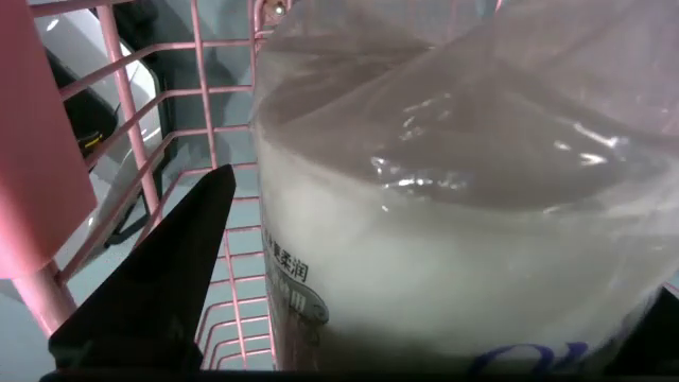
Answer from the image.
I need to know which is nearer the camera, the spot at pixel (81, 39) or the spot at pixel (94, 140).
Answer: the spot at pixel (81, 39)
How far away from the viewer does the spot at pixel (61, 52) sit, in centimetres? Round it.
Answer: 46 cm
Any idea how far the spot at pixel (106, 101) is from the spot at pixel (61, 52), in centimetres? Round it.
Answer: 8 cm
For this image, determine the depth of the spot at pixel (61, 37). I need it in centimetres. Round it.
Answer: 45 cm
